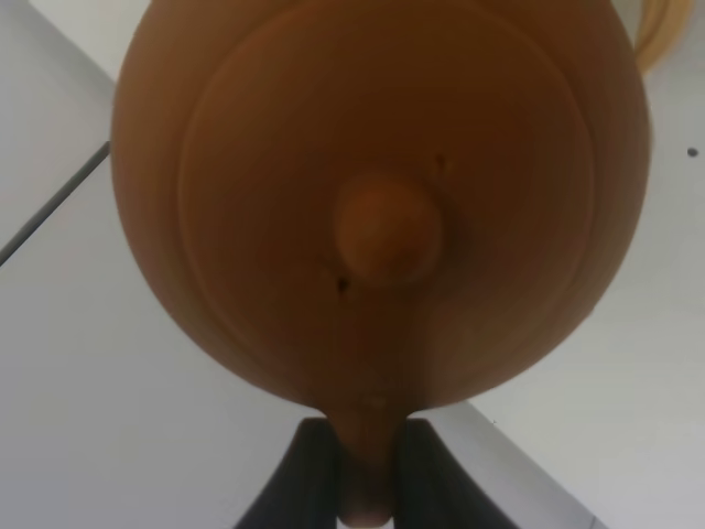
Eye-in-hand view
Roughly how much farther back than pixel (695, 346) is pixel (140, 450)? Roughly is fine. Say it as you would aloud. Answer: Eighty-seven millimetres.
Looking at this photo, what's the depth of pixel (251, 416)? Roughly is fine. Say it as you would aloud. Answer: Three hundred sixty-six millimetres.
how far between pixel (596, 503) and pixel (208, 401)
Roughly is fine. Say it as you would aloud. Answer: Two hundred twenty-one millimetres.
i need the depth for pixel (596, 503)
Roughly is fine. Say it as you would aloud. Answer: Three hundred seventy-five millimetres.
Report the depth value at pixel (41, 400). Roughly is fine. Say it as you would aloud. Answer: Three hundred thirty-eight millimetres.
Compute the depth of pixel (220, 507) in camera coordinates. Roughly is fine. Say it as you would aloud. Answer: Three hundred sixty-three millimetres.
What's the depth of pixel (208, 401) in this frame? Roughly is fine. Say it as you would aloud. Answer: Three hundred sixty millimetres.
